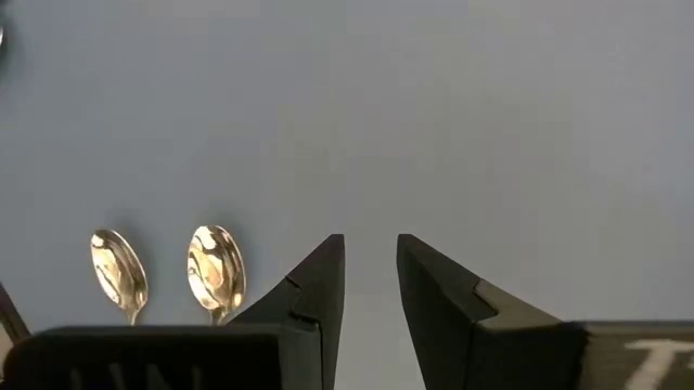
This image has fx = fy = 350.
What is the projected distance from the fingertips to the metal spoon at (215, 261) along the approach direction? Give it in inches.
Approx. 2.8 in.
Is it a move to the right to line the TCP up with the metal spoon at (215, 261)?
no
